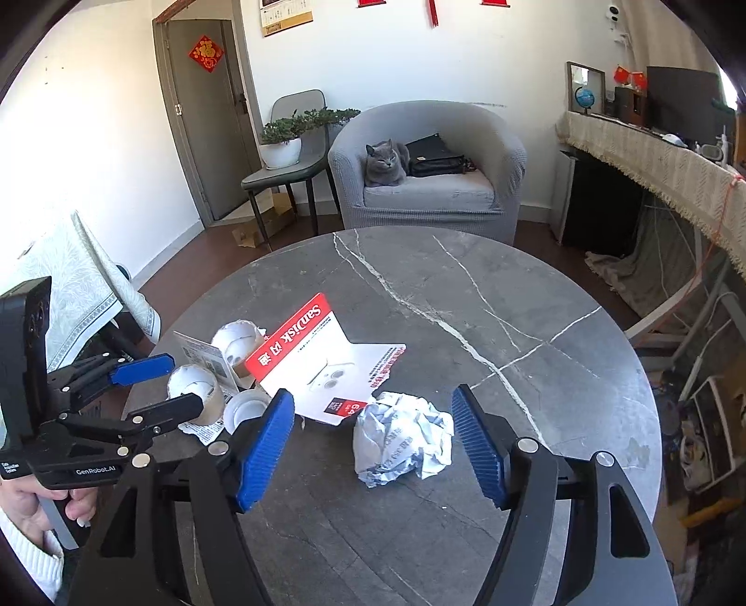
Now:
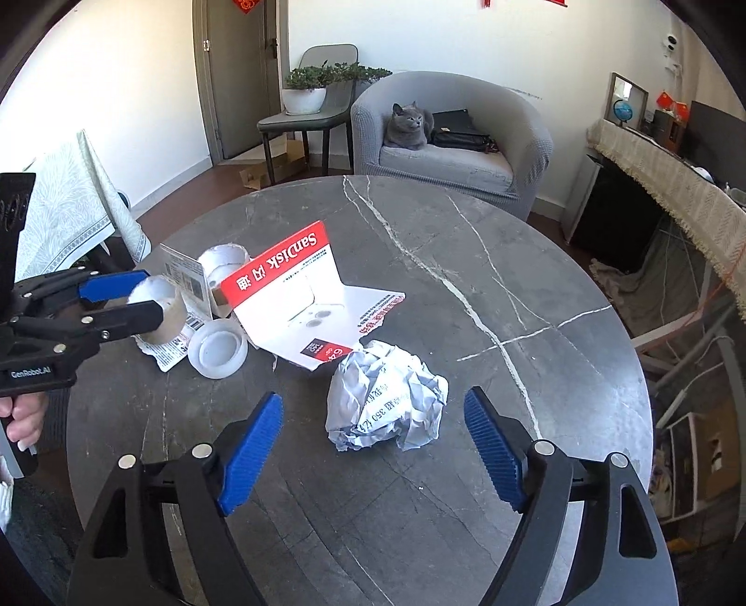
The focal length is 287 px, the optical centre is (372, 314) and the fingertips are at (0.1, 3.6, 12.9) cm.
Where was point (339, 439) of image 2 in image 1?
[367, 478]
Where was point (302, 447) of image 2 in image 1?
[339, 489]
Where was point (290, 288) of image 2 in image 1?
[304, 356]
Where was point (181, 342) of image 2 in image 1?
[220, 420]
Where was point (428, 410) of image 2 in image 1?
[438, 443]
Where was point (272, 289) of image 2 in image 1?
[290, 359]
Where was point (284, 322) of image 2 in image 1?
[304, 386]
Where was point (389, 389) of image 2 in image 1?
[402, 431]
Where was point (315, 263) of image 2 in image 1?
[323, 330]
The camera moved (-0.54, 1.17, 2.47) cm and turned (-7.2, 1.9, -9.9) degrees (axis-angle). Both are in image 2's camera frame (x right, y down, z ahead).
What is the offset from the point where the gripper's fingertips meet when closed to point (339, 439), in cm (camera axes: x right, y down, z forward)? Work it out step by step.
Match in image 1: (367, 478)
Lens distortion: too large to triangulate
Depth ≈ 11.7 cm
Right of the camera ≈ -1.5 cm
Down from the camera ≈ 5.5 cm
From the fingertips = (right, down, depth) − fingertips = (-1.5, 5.5, 11.7) − (0.1, 3.6, 12.9) = (-1.6, 1.9, -1.2) cm
Would the fingertips close on that exact spot? maybe
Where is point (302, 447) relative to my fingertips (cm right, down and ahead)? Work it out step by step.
Match in image 1: (339, 489)
Lens distortion: too large to triangulate
Depth ≈ 13.2 cm
Right of the camera ≈ -3.6 cm
Down from the camera ≈ 6.8 cm
From the fingertips = (right, down, depth) − fingertips = (-3.6, 6.8, 13.2) − (0.1, 3.6, 12.9) = (-3.7, 3.2, 0.3) cm
Would the fingertips close on that exact spot? no
